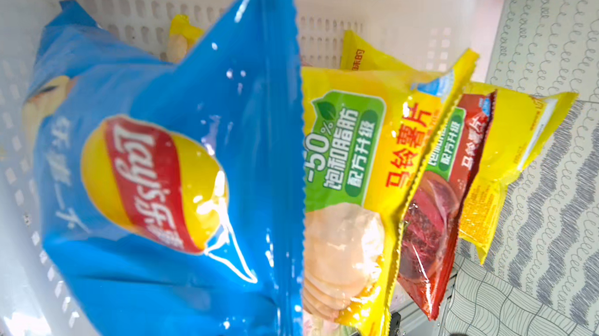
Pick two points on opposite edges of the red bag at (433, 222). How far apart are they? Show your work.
Actual size ≈ 15.3 cm
Endpoints: (413, 300), (467, 94)
Apparent size = √((467 - 413)² + (300 - 94)²) = 213 px
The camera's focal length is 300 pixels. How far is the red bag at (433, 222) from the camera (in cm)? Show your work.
Depth = focal length · actual size / apparent size = 300 · 15.3 / 213 = 21.5 cm
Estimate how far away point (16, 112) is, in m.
0.189
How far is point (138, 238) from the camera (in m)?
0.087
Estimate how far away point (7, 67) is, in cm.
18.1
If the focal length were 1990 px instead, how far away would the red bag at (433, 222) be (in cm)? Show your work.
Depth = focal length · actual size / apparent size = 1990 · 15.3 / 213 = 142.9 cm
